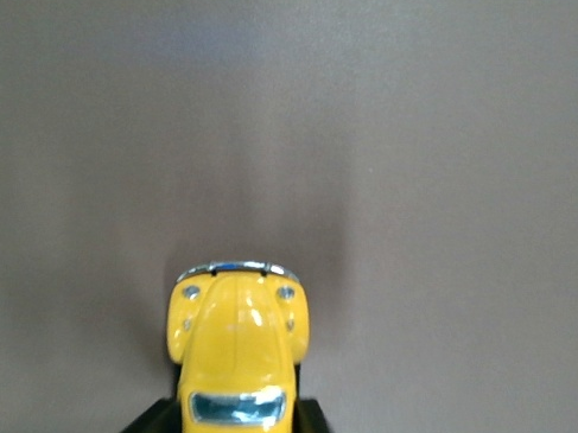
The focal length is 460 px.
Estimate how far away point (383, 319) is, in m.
0.169
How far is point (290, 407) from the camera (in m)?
0.142
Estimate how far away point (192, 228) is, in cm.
15.8
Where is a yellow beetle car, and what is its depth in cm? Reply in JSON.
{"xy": [237, 314], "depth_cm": 14.4}
